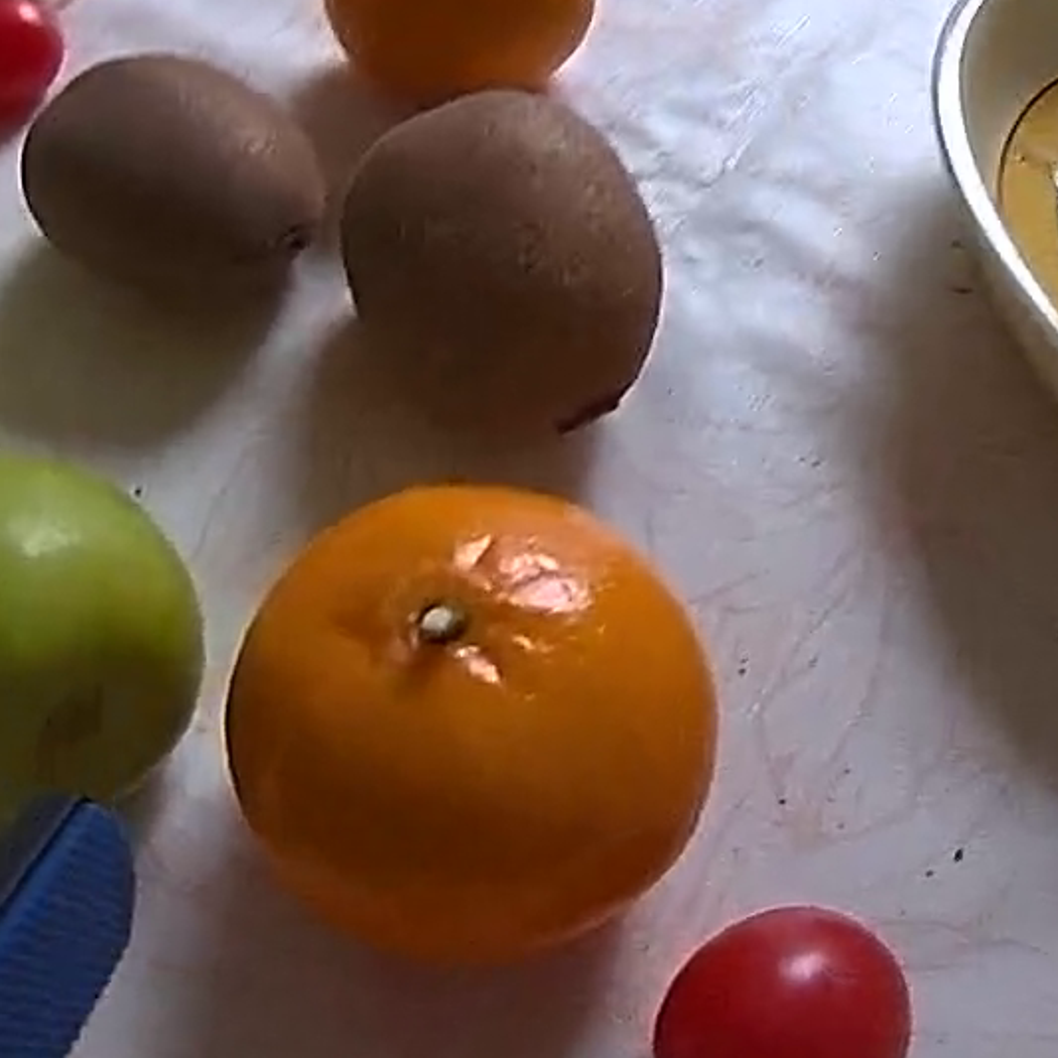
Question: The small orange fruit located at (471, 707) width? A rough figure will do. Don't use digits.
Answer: fifty-seven millimetres

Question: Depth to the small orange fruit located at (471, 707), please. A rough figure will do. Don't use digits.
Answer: one hundred twenty-six millimetres

